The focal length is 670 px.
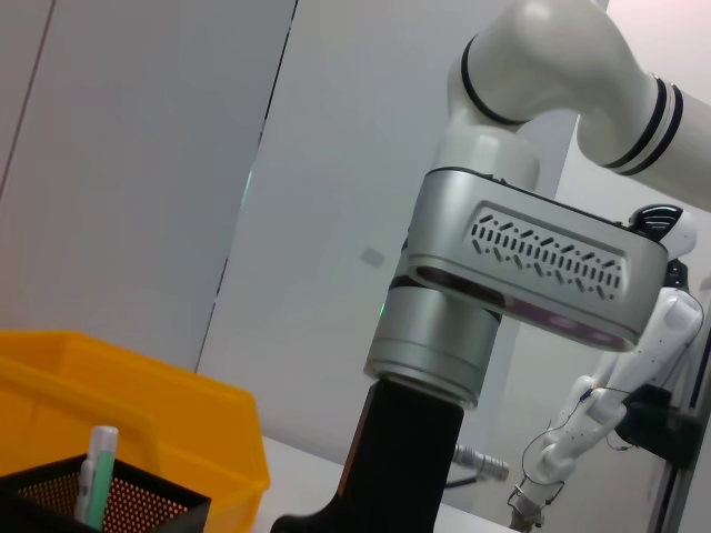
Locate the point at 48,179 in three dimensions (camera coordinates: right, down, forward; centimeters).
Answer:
(-26.0, -7.9, 59.3)

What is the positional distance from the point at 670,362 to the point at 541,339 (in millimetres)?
823

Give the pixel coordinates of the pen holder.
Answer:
[112,505]

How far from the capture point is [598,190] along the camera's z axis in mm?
2676

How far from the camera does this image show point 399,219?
89.9 centimetres

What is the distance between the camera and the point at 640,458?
255.9cm

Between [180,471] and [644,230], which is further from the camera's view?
[644,230]

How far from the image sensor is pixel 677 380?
6.456 ft

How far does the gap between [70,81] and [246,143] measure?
341mm

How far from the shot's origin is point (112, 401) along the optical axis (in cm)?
42.3

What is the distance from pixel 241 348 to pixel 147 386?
1.217 feet

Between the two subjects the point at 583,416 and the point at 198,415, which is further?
the point at 583,416

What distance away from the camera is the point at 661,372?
1874 mm

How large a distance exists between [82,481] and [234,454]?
0.208 m

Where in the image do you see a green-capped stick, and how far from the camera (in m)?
(96,472), 0.337 m

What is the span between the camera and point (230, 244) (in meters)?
0.944

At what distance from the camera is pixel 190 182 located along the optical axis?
808 millimetres

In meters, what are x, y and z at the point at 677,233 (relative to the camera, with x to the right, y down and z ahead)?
(0.935, -0.104, 1.944)

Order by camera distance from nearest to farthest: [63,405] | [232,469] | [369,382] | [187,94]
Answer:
[63,405]
[232,469]
[187,94]
[369,382]
